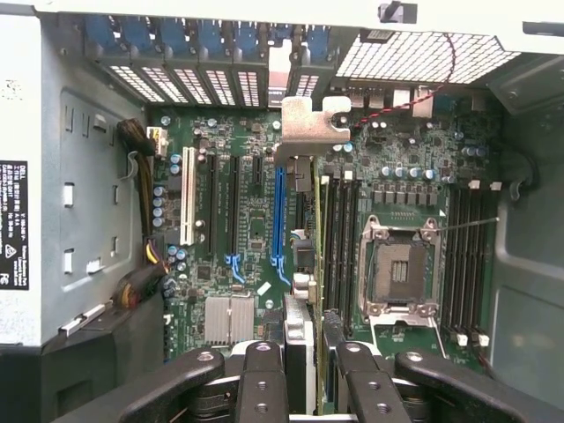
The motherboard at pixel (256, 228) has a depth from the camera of 0.320 metres.
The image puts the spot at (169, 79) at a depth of 0.239 metres.
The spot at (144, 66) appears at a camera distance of 0.215 metres.
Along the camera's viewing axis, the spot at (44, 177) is 0.175 metres out.
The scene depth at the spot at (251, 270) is 0.320 metres.
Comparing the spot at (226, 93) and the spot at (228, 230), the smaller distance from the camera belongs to the spot at (226, 93).
